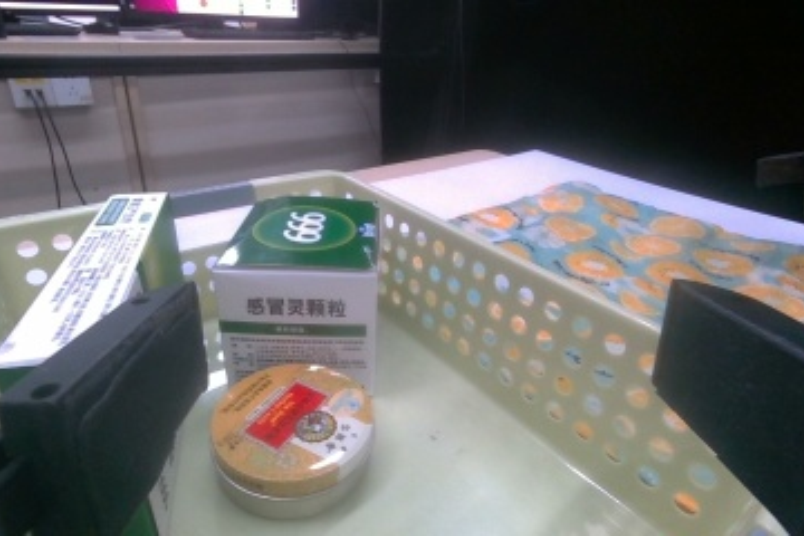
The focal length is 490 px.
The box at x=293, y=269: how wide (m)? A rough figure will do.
0.07 m

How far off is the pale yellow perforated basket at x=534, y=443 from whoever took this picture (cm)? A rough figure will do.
24 cm

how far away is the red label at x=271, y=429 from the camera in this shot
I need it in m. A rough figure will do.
0.21 m

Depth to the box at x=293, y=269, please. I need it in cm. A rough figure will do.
22 cm

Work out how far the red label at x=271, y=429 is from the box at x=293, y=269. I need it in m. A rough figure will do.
0.07 m

